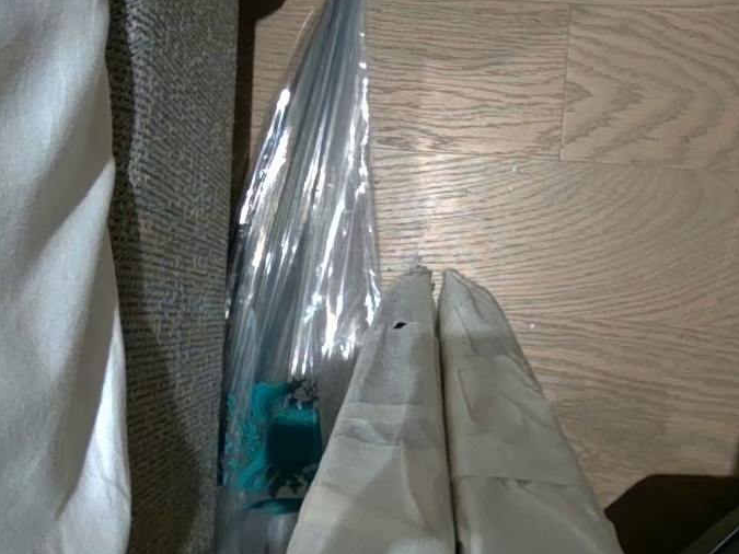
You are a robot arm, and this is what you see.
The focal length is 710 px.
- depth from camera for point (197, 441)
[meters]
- 0.426 m
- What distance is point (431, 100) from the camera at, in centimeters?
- 62.0 cm
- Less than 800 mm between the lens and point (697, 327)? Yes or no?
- Yes
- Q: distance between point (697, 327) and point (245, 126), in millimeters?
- 425 mm
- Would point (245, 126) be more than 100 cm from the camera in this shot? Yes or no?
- No
